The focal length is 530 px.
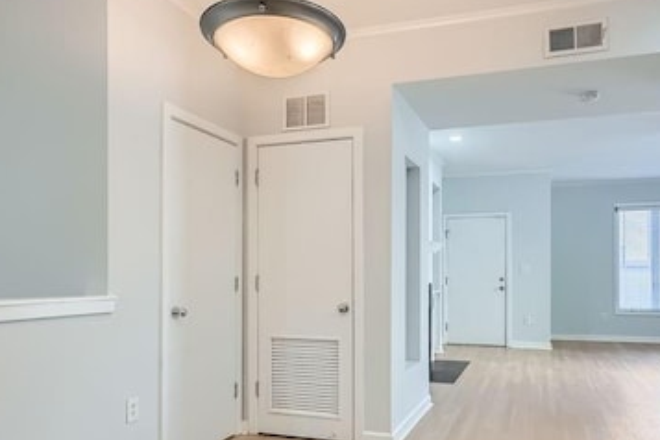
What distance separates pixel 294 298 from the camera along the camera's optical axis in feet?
11.8

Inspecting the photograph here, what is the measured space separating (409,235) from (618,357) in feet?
14.6

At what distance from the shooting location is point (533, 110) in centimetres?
401

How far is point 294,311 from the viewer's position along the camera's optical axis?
3.60 m

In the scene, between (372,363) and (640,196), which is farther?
(640,196)

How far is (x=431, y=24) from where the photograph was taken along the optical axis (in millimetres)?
3430

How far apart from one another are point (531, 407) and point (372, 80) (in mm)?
2961

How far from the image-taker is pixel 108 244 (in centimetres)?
266

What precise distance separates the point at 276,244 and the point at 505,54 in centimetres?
190

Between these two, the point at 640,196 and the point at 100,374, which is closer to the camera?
the point at 100,374

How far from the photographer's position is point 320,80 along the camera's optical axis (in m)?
3.70

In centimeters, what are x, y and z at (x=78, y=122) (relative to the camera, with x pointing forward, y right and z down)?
(279, -125, -47)

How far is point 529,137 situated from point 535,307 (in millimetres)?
2924

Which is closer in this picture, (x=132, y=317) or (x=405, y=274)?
(x=132, y=317)

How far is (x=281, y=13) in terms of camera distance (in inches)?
71.4

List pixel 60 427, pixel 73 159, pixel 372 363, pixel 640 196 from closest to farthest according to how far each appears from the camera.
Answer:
pixel 60 427 → pixel 73 159 → pixel 372 363 → pixel 640 196

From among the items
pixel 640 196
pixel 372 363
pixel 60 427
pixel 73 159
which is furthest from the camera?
pixel 640 196

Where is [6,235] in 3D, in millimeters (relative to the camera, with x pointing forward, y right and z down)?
(2903, -1702, 100)

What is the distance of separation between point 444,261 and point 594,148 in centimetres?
270

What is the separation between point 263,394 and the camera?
3.63m

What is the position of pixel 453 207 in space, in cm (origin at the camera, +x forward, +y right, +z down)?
(831, 199, -16)

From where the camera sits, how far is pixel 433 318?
6419mm

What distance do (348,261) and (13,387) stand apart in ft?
6.47
